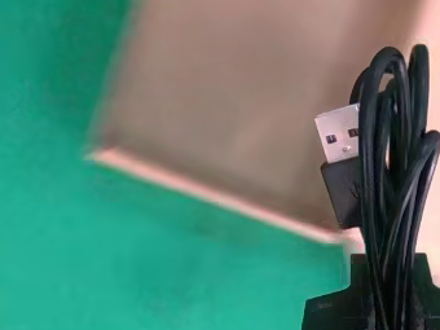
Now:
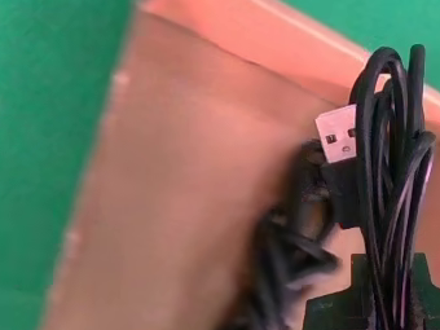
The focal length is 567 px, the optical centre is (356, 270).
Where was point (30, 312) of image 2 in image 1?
[117, 26]
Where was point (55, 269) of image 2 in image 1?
[131, 1]
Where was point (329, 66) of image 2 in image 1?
out of view
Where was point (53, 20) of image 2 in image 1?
out of view
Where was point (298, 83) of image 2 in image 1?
out of view
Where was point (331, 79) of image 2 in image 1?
out of view
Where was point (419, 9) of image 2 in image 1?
out of view
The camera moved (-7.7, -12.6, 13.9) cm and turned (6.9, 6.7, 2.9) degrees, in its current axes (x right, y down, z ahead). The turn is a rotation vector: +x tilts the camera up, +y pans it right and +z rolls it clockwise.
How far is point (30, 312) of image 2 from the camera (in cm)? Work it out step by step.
In image 1: (117, 26)
Lens distortion: small
With the camera's turn undone = (117, 26) rotated by (-6.9, -6.7, -2.9) degrees = (36, 106)
Shift in y = 106 - 312 = -206 px
Pixels from centre = 106 - 270 = -164 px
Depth = (focal length * move down - pixels from centre * move ahead) / shift = (567 * (-12.6) - (-164) * 13.9) / (-206) = (-7144.2 - (-2279.6)) / (-206) = -4864.6 / (-206) = 23.6 cm
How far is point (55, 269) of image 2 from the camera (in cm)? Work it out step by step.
In image 1: (131, 1)
Lens distortion: small
With the camera's turn undone = (131, 1) rotated by (-6.9, -6.7, -2.9) degrees = (51, 82)
Shift in y = 82 - 269 = -187 px
Pixels from centre = 82 - 270 = -188 px
Depth = (focal length * move down - pixels from centre * move ahead) / shift = (567 * (-12.6) - (-188) * 13.9) / (-187) = (-7144.2 - (-2613.2)) / (-187) = -4531 / (-187) = 24.2 cm
